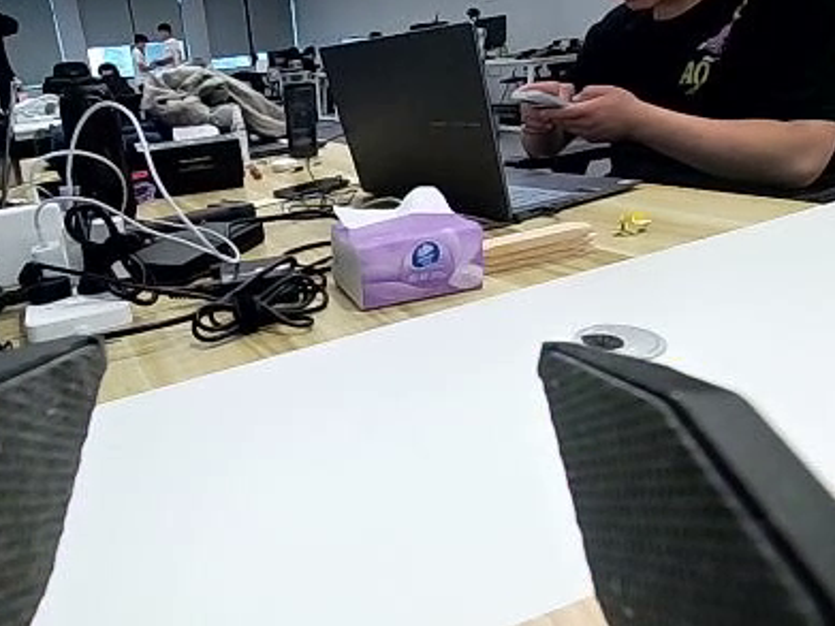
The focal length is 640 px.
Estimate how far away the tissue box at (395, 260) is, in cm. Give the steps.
True span ~ 14.2 cm
Endpoints: (333, 270), (481, 248)
Apparent span = sqrt((481 - 333)**2 + (270 - 248)**2) = 150 px
Distance from the camera = focal length * true span / apparent span = 640 * 14.2 / 150 = 60.6 cm
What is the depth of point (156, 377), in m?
0.510
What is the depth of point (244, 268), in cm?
68.8
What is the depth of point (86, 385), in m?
0.093
